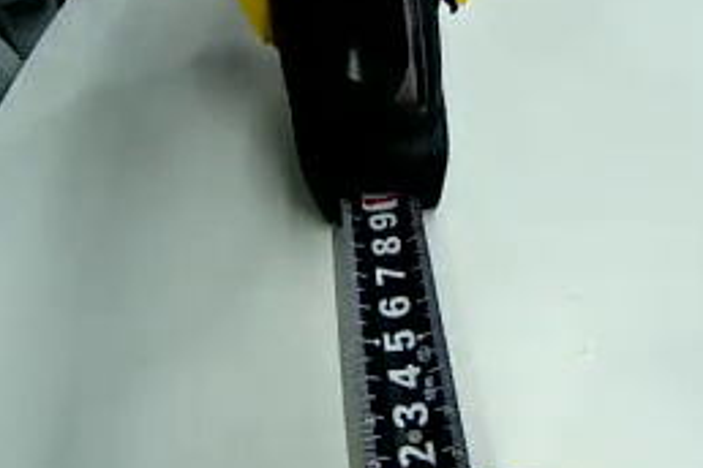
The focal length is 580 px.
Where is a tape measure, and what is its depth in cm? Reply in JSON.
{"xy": [407, 431], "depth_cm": 12.6}
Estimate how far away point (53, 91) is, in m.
0.245
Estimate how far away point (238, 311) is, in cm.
16.2
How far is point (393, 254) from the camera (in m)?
0.155
